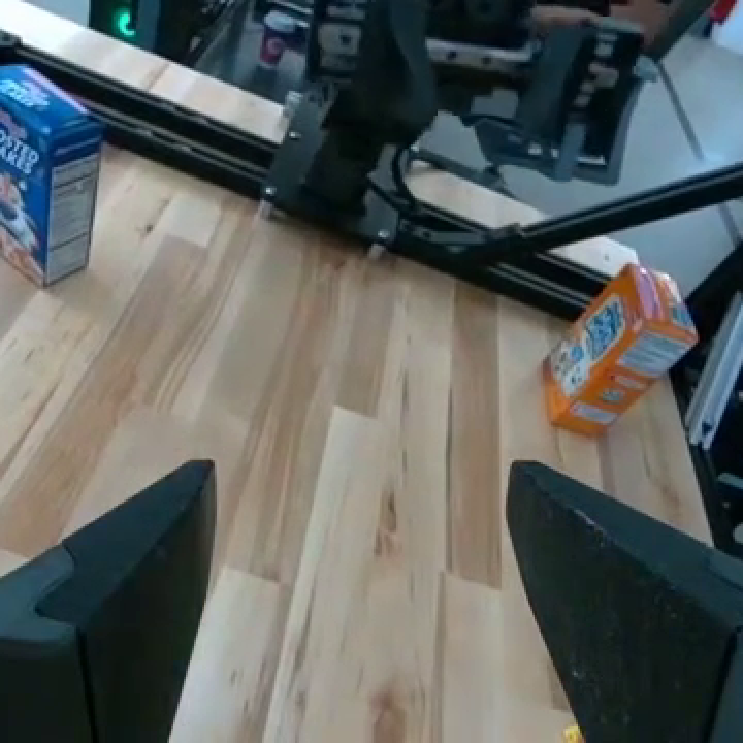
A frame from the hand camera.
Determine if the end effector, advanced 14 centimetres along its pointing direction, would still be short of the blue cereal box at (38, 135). Yep.
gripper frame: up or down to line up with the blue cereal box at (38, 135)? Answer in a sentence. In the gripper's frame, pointing straight at the blue cereal box at (38, 135) requires the gripper to move up.
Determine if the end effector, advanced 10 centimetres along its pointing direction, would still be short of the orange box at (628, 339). Yep.
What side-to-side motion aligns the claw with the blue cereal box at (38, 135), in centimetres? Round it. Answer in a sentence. Measured left/right from the fingertips, the blue cereal box at (38, 135) sits 17 centimetres left.
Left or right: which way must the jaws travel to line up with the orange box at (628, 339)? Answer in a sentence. Compared with the jaws, the orange box at (628, 339) is off to the right.
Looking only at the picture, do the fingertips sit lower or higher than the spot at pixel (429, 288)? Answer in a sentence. In the picture, the fingertips appear lower than the spot at pixel (429, 288).
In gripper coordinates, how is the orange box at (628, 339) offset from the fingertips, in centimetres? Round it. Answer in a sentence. The TCP reaches the orange box at (628, 339) after a tool-frame translation of 22 centimetres right, 8 centimetres down and 36 centimetres forward.
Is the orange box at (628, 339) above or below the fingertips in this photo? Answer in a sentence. In the photo, the orange box at (628, 339) is above the fingertips.
